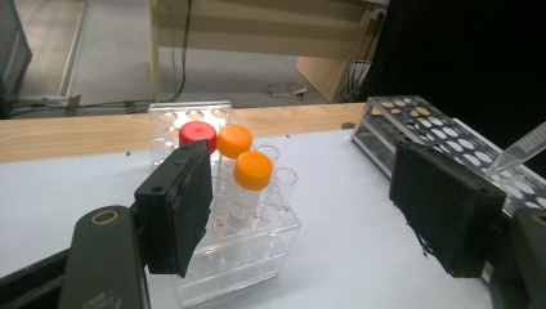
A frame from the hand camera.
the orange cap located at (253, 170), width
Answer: It measures about 2.0 centimetres.
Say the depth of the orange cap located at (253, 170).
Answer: The orange cap located at (253, 170) sits about 14.7 centimetres away.
